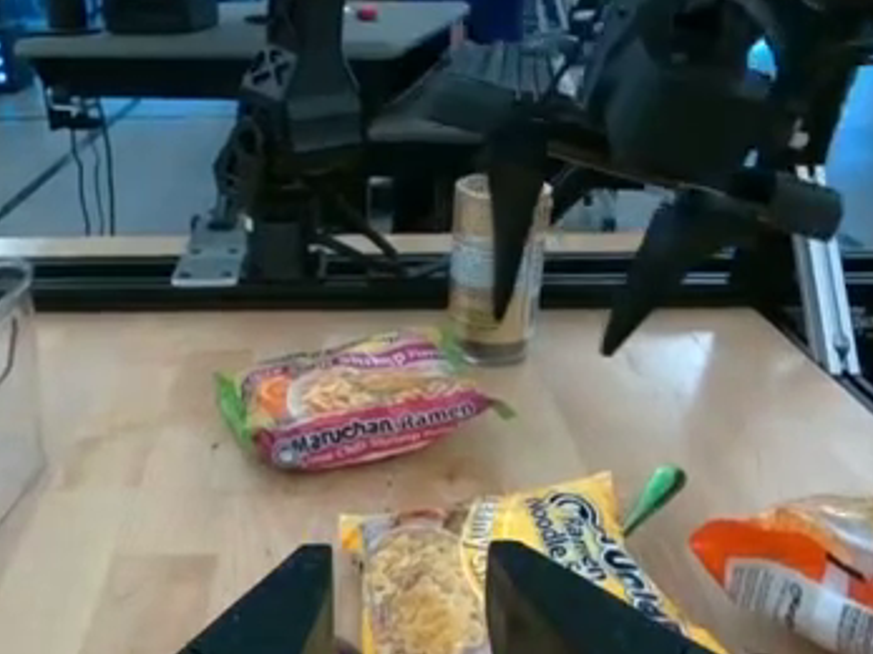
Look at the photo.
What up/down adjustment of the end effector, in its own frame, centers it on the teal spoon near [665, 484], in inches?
Down 4.0 inches.
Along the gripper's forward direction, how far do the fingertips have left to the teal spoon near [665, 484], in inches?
Approx. 10.2 inches.
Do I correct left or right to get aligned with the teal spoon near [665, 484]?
Right.
